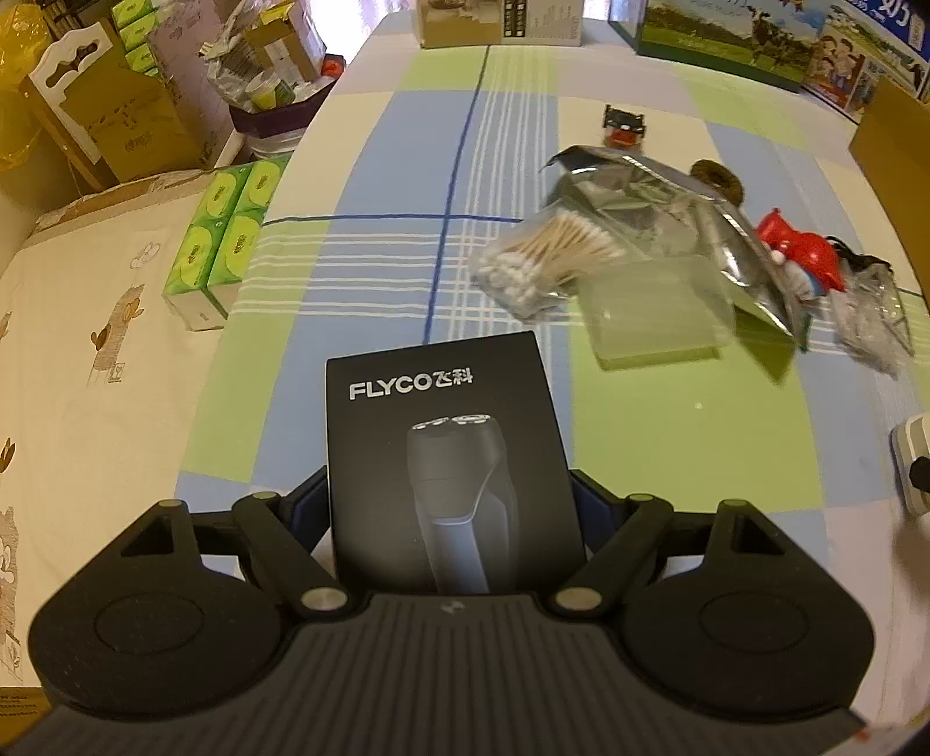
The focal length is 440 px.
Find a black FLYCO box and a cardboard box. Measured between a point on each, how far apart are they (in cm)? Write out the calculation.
Black FLYCO box: pixel (450, 489), depth ~ 12.9 cm
Cardboard box: pixel (440, 22), depth ~ 34.6 cm
Difference across the image ~ 40.1 cm
Depth difference = 34.6 - 12.9 = 21.7 cm
Straight-line distance = sqrt(difference across the image**2 + depth difference**2) = sqrt(40.1**2 + 21.7**2) = 45.6 cm
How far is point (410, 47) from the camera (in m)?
0.38
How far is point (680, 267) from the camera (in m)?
0.22
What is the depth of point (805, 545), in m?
0.15
